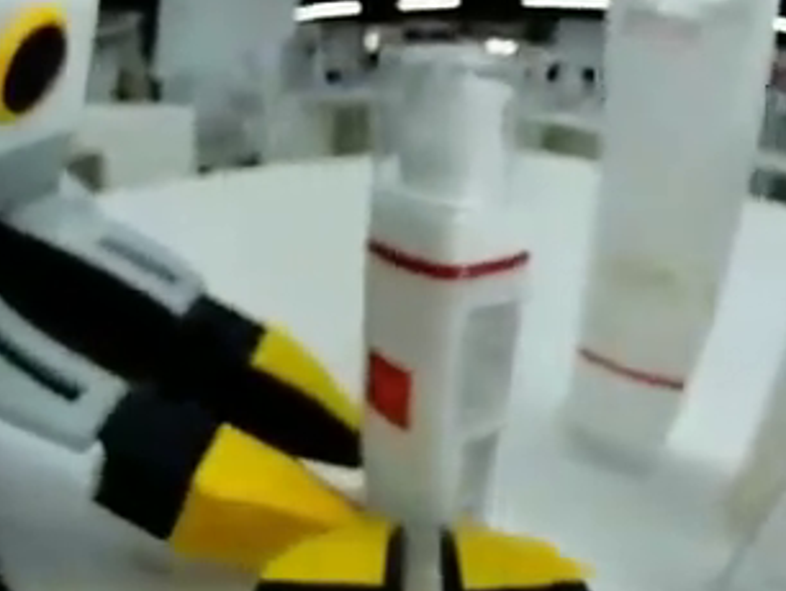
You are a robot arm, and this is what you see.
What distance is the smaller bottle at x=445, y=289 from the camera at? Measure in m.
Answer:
approximately 0.096 m
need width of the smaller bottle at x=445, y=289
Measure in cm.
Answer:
approximately 3.0 cm
